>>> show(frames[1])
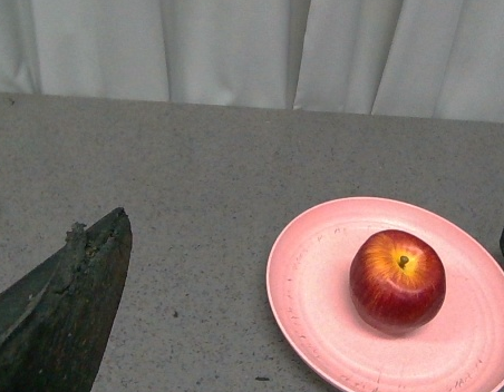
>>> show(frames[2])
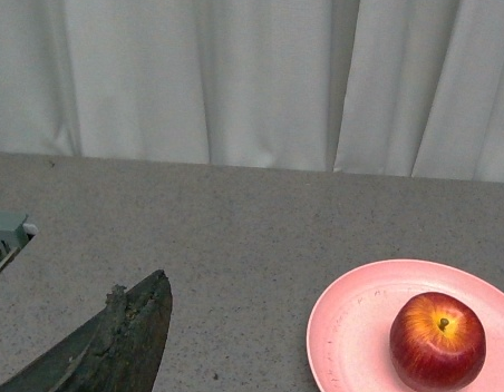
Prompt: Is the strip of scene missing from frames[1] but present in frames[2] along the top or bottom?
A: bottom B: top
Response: B

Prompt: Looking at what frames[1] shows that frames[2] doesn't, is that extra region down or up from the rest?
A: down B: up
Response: A

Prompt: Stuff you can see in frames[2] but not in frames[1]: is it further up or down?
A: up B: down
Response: A

